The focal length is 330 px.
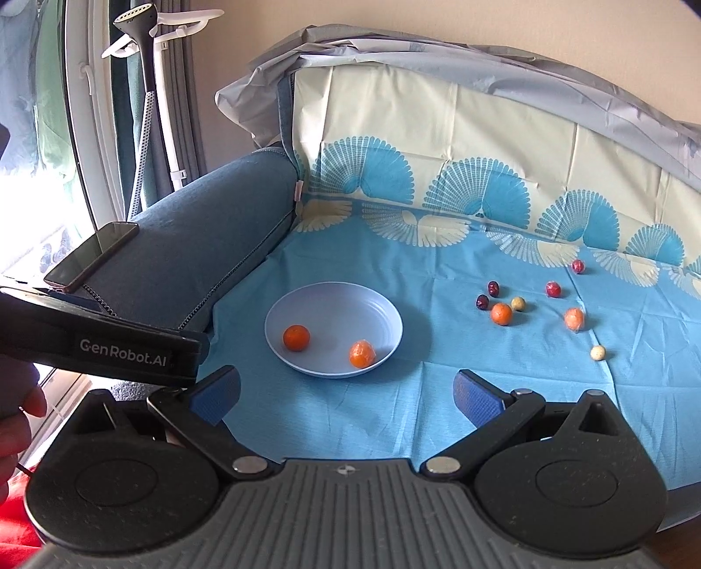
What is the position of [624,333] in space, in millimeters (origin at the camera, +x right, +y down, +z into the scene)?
(520, 77, 451)

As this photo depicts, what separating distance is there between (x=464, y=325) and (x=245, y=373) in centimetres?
33.6

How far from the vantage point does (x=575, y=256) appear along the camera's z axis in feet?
2.159

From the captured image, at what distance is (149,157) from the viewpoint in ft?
2.568

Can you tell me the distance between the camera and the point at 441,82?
62.6cm

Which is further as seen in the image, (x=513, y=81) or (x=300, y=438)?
(x=513, y=81)

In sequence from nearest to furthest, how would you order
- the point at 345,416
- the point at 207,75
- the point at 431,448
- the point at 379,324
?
the point at 431,448, the point at 345,416, the point at 379,324, the point at 207,75

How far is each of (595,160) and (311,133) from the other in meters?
0.726

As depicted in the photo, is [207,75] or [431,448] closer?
[431,448]

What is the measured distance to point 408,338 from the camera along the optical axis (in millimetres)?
476

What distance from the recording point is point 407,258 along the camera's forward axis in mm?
656

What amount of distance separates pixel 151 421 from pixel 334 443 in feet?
0.977

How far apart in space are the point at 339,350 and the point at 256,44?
3.158 ft

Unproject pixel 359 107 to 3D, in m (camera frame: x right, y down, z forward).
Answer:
(0.027, -0.443, 0.696)

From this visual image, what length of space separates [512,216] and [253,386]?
2.261 feet

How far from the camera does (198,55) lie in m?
0.820

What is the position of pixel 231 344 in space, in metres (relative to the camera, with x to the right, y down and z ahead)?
(-0.167, 0.074, 0.444)

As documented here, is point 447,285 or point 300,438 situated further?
point 447,285

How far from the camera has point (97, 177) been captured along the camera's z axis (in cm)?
85.6

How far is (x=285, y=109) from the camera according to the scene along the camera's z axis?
73.4cm

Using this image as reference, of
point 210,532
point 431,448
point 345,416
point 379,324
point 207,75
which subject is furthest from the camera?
point 207,75

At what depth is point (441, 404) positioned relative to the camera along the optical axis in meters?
0.379

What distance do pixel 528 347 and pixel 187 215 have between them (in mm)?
577
